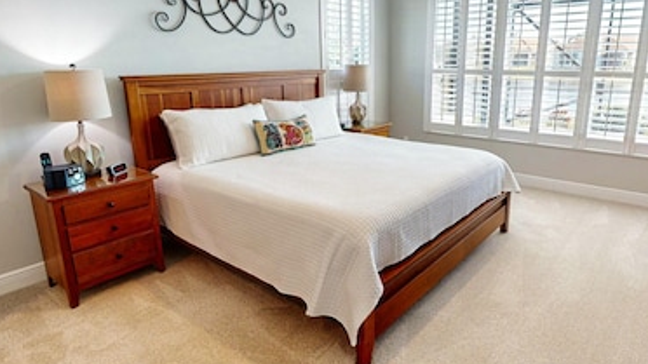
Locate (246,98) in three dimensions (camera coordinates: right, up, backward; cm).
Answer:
(-65, 74, -371)

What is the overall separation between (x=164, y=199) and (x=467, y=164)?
2.07 meters

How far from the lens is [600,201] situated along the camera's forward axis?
3794 mm

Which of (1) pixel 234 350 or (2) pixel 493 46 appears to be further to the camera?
(2) pixel 493 46

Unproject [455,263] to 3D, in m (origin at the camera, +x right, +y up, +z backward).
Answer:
(0.85, -0.51, -2.59)

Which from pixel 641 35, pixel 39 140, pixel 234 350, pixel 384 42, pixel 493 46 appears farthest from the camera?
pixel 384 42

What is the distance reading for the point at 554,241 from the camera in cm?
305

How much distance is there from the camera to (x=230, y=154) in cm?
315

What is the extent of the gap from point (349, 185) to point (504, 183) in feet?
4.41

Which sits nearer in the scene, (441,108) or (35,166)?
(35,166)

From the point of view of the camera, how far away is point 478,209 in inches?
110

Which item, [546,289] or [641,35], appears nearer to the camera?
[546,289]

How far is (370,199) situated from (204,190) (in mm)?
1065

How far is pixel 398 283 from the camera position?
210cm

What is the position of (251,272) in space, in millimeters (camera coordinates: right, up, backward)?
(-373, -485, -2368)

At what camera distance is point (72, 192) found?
2.48 meters

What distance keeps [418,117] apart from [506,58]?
4.25 feet

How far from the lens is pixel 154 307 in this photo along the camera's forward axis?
2.57 meters

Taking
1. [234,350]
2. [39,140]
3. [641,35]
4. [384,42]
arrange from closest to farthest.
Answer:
[234,350]
[39,140]
[641,35]
[384,42]

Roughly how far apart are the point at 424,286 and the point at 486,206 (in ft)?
3.04

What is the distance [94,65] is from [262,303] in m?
1.94

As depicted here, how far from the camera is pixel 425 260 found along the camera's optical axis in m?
2.29

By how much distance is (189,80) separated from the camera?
3.32 metres
